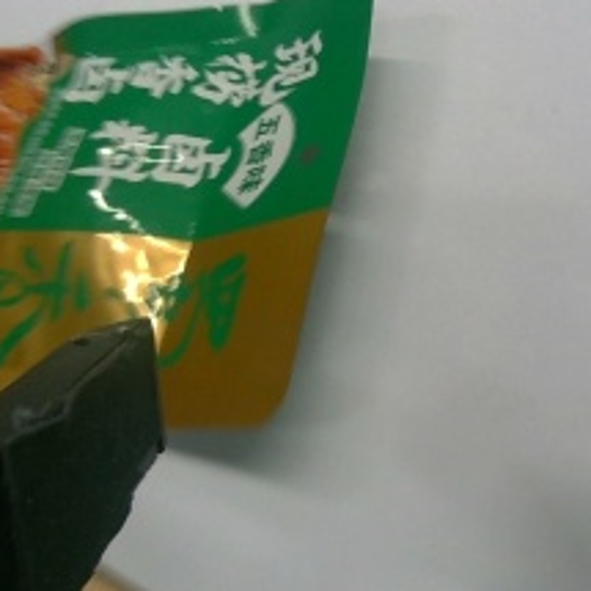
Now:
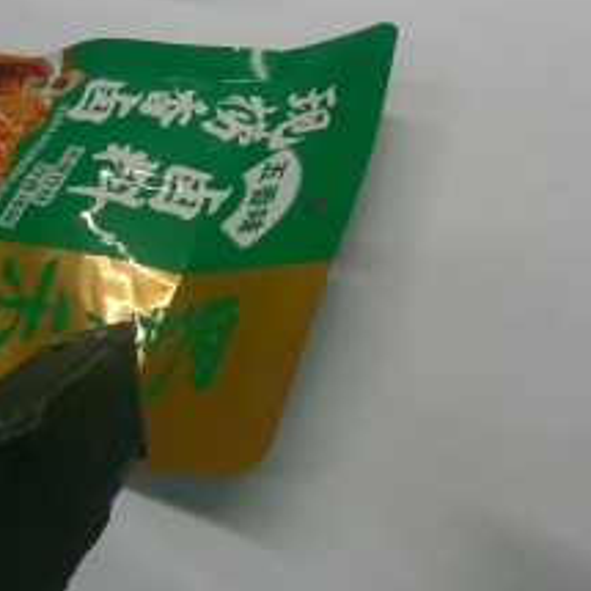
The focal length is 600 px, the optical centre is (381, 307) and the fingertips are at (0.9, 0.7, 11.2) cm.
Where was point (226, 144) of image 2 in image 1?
[220, 106]
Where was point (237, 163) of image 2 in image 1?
[232, 124]
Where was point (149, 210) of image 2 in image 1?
[153, 182]
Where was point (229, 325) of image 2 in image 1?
[238, 284]
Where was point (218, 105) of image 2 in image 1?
[207, 68]
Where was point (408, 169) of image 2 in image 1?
[403, 108]
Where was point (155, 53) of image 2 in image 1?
[140, 24]
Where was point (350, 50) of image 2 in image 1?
out of view
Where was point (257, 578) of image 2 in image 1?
[284, 518]
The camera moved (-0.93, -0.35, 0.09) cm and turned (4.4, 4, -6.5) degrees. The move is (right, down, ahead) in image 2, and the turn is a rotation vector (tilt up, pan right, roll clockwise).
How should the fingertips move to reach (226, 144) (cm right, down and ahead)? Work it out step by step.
In image 1: (220, 106)
Lens distortion: small
Without the rotation = (220, 106) rotated by (-4.4, -4, 6.5) degrees = (200, 133)
Shift in x = 200 - 226 = -26 px
Pixels from centre = 200 - 381 = -181 px
Depth = (focal length · move right - pixels from centre · move ahead) / shift = (600 · (-0.93) - (-181) · 0.09) / (-26) = (-558 - (-16.29)) / (-26) = -541.71 / (-26) = 20.8 cm
Right of the camera = (x - centre x) · depth / focal length = (226 - 381) · 20.8 / 600 = -5.4 cm
Down from the camera = (y - centre y) · depth / focal length = (144 - 307) · 20.8 / 600 = -5.7 cm
From the fingertips = (right, down, depth) - fingertips = (-5.4, -5.7, 20.8) - (0.9, 0.7, 11.2) = (-6.3, -6.4, 9.6) cm
Would the fingertips close on that exact spot? no
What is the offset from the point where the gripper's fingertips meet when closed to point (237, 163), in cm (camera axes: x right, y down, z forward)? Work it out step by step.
In image 1: (232, 124)
Lens distortion: small
Without the rotation = (232, 124) rotated by (-4.4, -4, 6.5) degrees = (210, 152)
Shift in x = 210 - 237 = -27 px
Pixels from centre = 210 - 381 = -171 px
Depth = (focal length · move right - pixels from centre · move ahead) / shift = (600 · (-0.93) - (-171) · 0.09) / (-27) = (-558 - (-15.39)) / (-27) = -542.61 / (-27) = 20.1 cm
Right of the camera = (x - centre x) · depth / focal length = (237 - 381) · 20.1 / 600 = -4.8 cm
Down from the camera = (y - centre y) · depth / focal length = (163 - 307) · 20.1 / 600 = -4.8 cm
From the fingertips = (right, down, depth) - fingertips = (-4.8, -4.8, 20.1) - (0.9, 0.7, 11.2) = (-5.7, -5.5, 8.9) cm
Would the fingertips close on that exact spot? no
